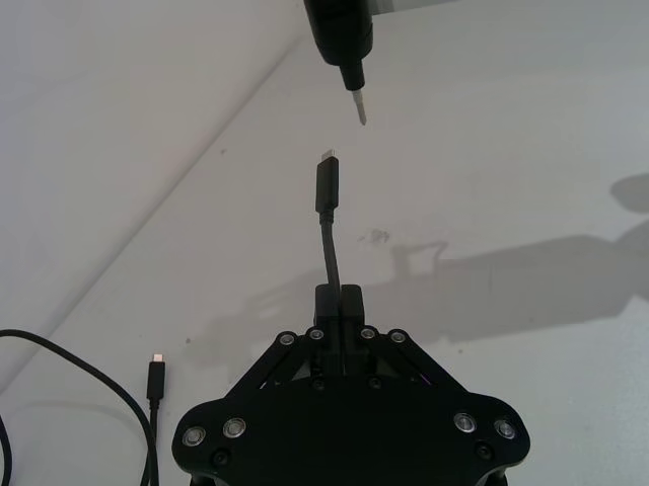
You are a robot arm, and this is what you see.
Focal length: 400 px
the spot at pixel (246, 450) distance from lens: 9.7 centimeters.
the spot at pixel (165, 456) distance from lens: 24.7 centimeters.
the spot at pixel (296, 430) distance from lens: 10.2 centimeters.
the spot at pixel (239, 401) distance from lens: 11.1 centimeters.
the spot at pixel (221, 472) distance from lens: 9.2 centimeters.
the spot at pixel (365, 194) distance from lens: 38.6 centimeters.
